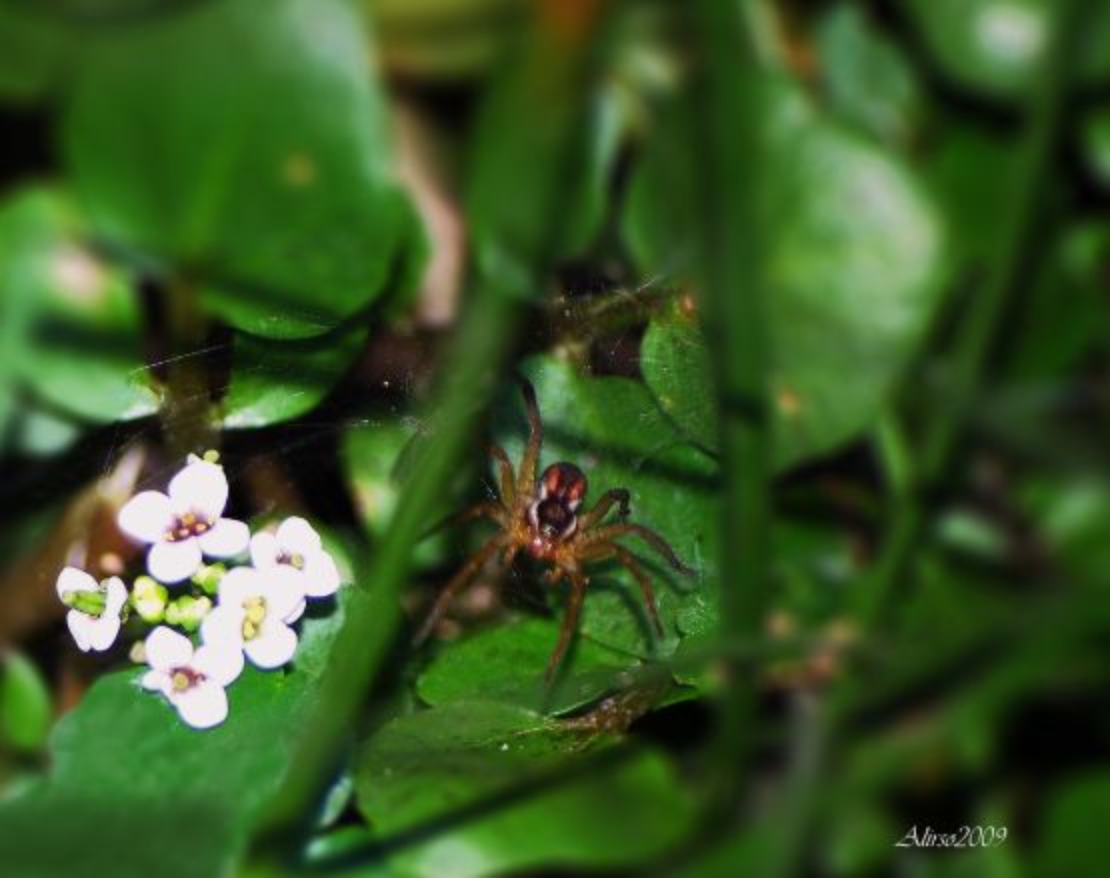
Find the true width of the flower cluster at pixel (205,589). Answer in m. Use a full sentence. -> The flower cluster at pixel (205,589) is approximately 0.012 m in width.
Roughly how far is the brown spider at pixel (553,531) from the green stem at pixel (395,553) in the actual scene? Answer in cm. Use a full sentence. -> The actual distance between the brown spider at pixel (553,531) and the green stem at pixel (395,553) is close to 1.0 cm.
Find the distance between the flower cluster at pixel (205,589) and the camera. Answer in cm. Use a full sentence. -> Relative to the camera, the flower cluster at pixel (205,589) sits at a depth of 11.0 cm.
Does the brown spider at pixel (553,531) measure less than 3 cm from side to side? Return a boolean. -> true
